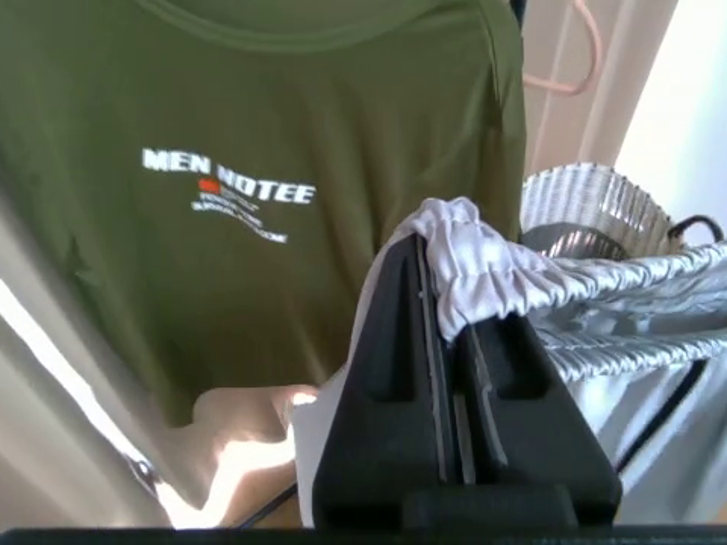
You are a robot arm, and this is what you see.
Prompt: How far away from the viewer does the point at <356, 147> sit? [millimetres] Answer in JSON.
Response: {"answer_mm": 342}

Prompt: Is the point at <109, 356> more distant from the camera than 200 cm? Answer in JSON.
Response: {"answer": false}

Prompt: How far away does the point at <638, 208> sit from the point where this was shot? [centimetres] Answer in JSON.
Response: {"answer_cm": 95.8}

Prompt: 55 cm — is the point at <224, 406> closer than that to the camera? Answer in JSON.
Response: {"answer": false}

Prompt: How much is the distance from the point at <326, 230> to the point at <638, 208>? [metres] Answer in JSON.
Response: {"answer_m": 0.802}

